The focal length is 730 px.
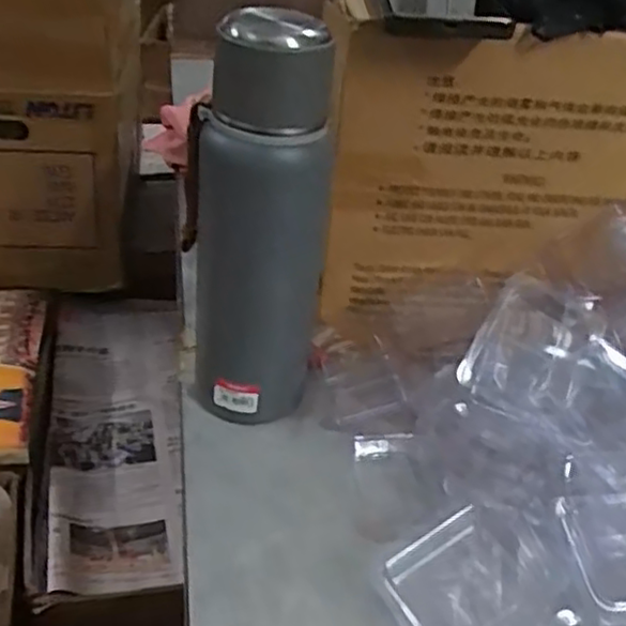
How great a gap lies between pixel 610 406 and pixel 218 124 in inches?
11.75

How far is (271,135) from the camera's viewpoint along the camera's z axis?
0.414 meters

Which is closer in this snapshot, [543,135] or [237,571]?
[237,571]

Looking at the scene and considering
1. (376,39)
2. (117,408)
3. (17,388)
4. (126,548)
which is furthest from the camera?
(117,408)

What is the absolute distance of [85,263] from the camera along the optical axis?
1.151 m

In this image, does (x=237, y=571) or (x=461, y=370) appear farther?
(x=461, y=370)

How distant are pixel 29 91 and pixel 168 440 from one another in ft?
1.653

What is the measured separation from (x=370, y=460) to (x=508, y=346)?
0.408 ft

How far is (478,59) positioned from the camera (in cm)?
48.9

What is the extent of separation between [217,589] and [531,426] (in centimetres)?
22.7

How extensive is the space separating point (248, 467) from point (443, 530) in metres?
0.141

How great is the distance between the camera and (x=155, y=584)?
819 millimetres

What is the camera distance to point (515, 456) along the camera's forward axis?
490 mm

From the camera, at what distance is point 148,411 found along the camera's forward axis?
1.052 m

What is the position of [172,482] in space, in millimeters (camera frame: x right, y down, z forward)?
(-185, 223, 958)

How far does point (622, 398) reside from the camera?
46.1 centimetres

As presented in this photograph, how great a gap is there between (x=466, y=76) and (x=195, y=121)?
188 mm

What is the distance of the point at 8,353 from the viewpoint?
101.1 cm

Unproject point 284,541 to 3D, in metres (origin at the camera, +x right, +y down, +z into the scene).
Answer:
(-0.018, 0.144, 0.459)

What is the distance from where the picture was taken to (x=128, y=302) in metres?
1.250

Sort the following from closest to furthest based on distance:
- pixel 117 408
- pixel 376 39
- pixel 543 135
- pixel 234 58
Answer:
pixel 234 58 → pixel 376 39 → pixel 543 135 → pixel 117 408

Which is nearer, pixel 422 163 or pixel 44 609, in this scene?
pixel 422 163

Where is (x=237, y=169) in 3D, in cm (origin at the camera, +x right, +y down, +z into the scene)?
(-4.6, -8.6, 43.7)
